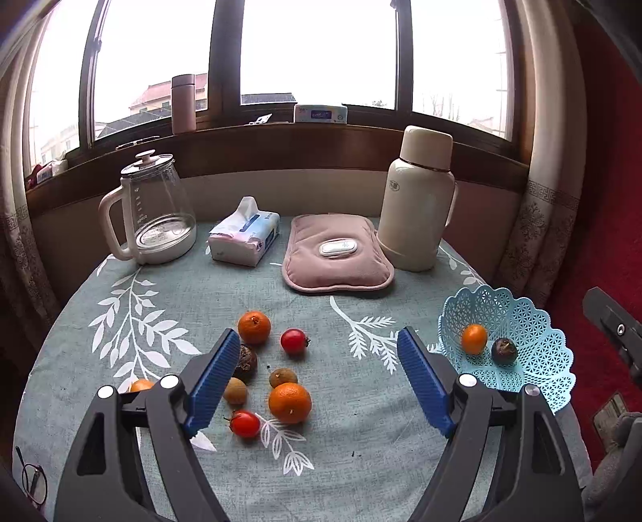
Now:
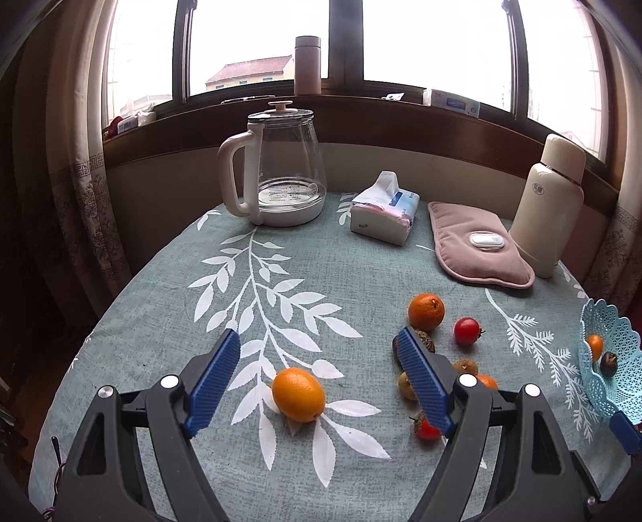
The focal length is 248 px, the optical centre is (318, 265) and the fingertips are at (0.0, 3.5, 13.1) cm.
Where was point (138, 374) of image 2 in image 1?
[61, 396]
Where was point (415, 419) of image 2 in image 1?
[229, 419]
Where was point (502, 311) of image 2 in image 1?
[347, 316]
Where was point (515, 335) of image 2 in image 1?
[359, 338]
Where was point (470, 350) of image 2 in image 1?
[301, 358]
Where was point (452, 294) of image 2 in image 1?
[290, 306]
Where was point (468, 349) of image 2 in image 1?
[299, 358]
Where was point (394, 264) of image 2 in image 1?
[239, 286]
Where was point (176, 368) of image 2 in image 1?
[84, 387]
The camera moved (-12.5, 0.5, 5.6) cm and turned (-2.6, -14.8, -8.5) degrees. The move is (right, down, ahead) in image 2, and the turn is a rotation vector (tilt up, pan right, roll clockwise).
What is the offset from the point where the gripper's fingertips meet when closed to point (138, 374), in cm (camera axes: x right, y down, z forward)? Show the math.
Match in image 1: (61, 396)
Lens distortion: too large to triangulate
Depth by eye ≈ 17.5 cm
Right of the camera ≈ -17.5 cm
Down from the camera ≈ 10.6 cm
From the fingertips = (right, down, depth) - fingertips = (-17.5, 10.6, 17.5) - (0.0, 3.5, 13.1) = (-17.5, 7.1, 4.4) cm
If I closed now, would that point be between the fingertips? no
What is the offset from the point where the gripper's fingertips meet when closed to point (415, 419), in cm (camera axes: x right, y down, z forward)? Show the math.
Match in image 1: (229, 419)
Lens distortion: too large to triangulate
Depth by eye ≈ 15.1 cm
Right of the camera ≈ 7.3 cm
Down from the camera ≈ 11.7 cm
From the fingertips = (right, down, depth) - fingertips = (7.3, 11.7, 15.1) - (0.0, 3.5, 13.1) = (7.3, 8.2, 2.0) cm
If I closed now, would that point be between the fingertips? no
